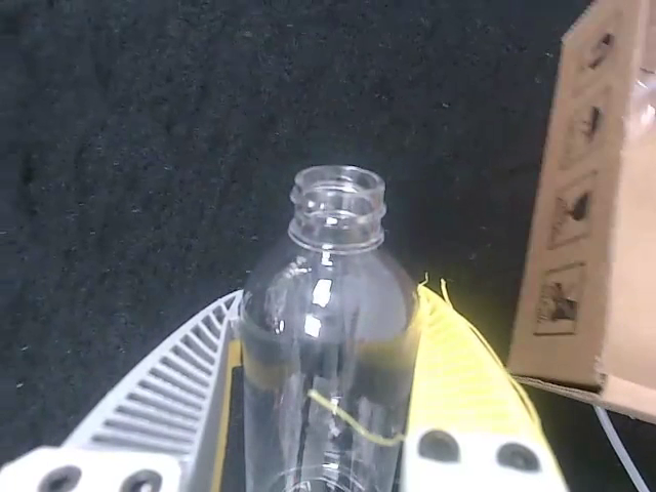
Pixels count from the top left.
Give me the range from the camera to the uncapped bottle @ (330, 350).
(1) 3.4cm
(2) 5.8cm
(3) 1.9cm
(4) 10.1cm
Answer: (4)
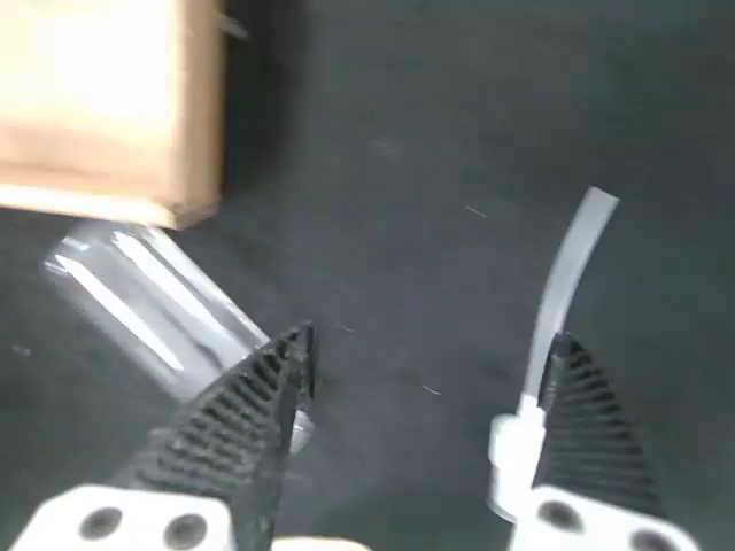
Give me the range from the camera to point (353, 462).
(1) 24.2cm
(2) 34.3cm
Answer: (1)
